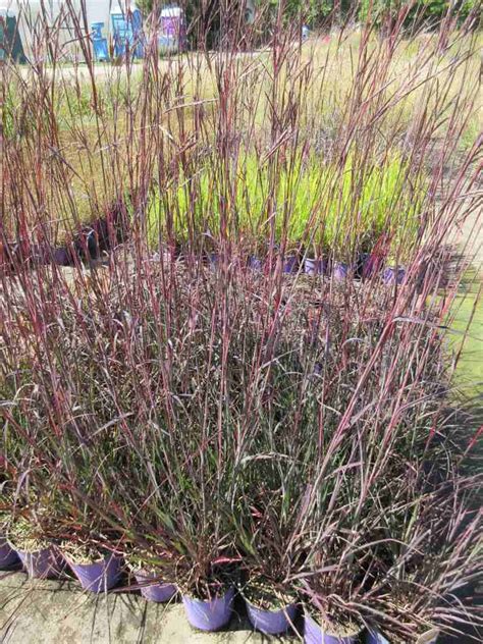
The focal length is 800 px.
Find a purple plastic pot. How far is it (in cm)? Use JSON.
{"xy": [99, 574], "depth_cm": 272.6}
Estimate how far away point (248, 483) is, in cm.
270.4
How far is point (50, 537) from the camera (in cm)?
275.7
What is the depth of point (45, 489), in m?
2.738
